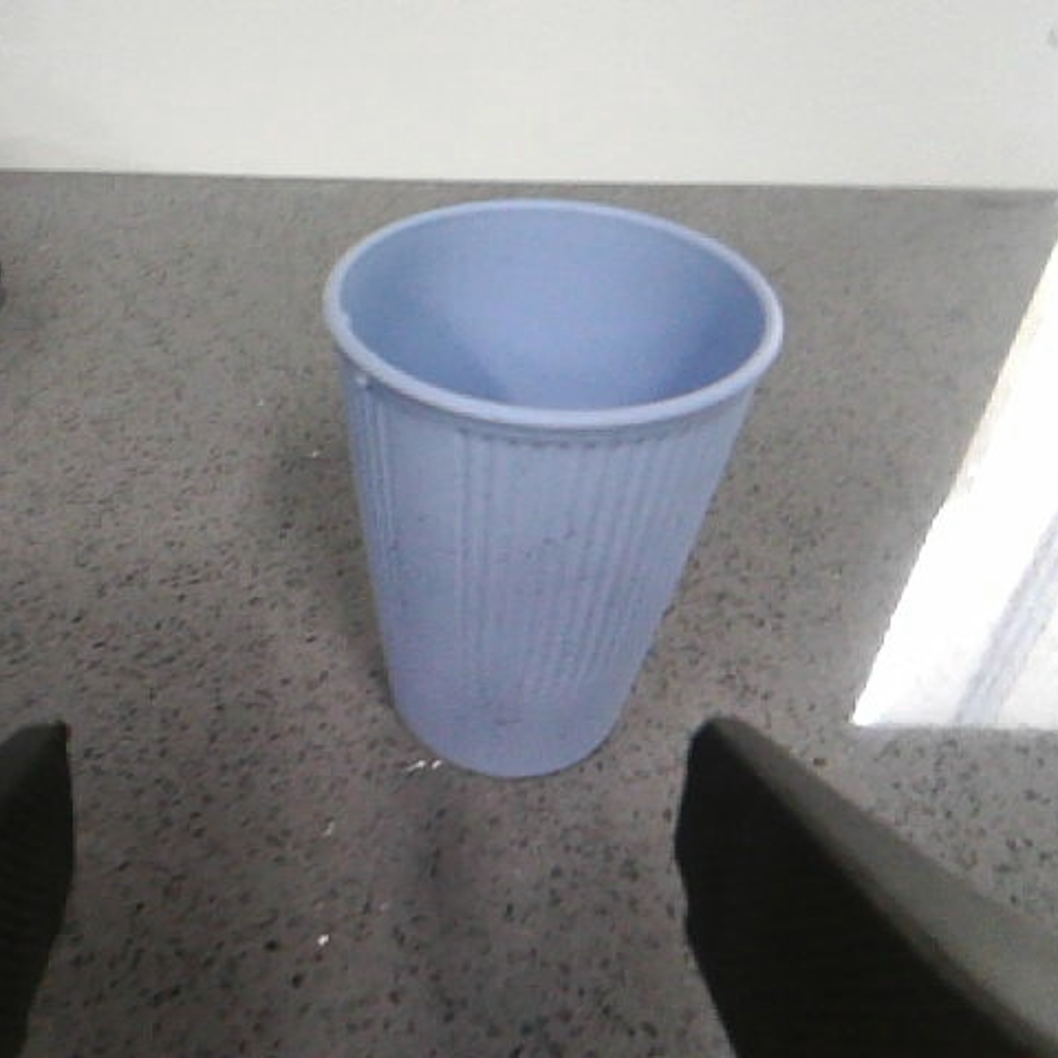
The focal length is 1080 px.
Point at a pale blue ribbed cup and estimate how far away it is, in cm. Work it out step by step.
Location: (552, 362)
Edge pixels: (392, 690), (600, 206)
Apparent span = sqrt((600 - 392)^2 + (690 - 206)^2) = 527 px
Physical span: about 11.5 cm
Distance from the camera = focal length * physical span / apparent span = 1080 * 11.5 / 527 = 23.6 cm
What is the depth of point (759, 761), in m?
0.103
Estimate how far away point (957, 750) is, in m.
0.253
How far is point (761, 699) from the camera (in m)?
0.263
